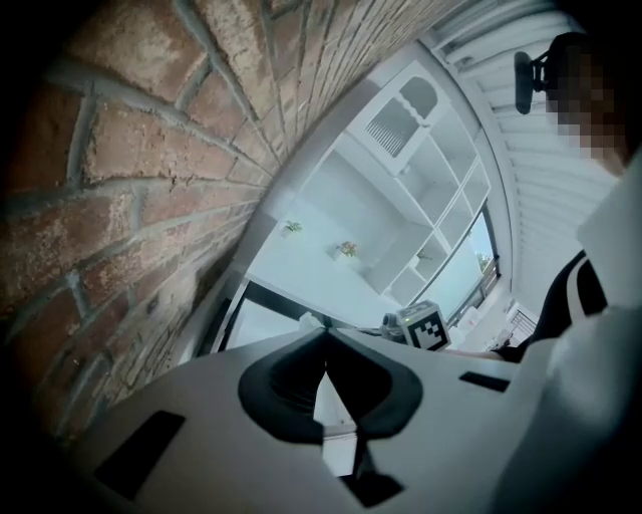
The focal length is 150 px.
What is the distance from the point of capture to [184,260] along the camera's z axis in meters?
0.235

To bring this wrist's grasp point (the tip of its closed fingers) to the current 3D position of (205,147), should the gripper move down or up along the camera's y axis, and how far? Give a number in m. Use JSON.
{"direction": "up", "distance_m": 0.182}

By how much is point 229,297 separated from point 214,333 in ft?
0.911

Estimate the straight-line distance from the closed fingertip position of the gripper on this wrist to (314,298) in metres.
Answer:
0.285

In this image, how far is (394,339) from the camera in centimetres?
19.5

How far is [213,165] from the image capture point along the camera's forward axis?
168 millimetres

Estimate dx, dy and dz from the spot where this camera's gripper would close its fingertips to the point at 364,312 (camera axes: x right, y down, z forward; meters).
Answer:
(0.142, 0.151, 0.411)

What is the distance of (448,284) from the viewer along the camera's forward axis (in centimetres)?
196.6

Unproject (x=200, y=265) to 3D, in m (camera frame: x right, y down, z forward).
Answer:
(-0.333, 0.025, 0.344)

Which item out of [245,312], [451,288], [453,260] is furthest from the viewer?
[451,288]

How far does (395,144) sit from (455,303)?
3.190 meters

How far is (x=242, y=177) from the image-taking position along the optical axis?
30.5cm

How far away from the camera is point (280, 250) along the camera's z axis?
506mm

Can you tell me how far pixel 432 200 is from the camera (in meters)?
0.823

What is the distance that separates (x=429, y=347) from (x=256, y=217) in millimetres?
956

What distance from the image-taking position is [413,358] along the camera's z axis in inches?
2.43

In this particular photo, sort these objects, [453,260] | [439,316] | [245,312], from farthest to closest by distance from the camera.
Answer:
[453,260] → [245,312] → [439,316]

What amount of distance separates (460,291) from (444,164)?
2.672 meters

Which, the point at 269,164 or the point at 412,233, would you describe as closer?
the point at 269,164

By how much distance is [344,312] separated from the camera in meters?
0.427

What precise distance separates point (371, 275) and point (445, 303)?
2291mm

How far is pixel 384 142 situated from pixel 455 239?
0.807 meters

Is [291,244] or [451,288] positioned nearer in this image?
[291,244]

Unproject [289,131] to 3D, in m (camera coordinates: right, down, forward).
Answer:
(-0.102, -0.378, 0.375)

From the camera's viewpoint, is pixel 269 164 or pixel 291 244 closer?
pixel 269 164

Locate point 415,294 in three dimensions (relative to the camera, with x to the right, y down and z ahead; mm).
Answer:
(637, 265, 935)

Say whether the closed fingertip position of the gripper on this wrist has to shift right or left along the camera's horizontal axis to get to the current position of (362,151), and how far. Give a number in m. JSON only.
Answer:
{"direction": "right", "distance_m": 0.162}
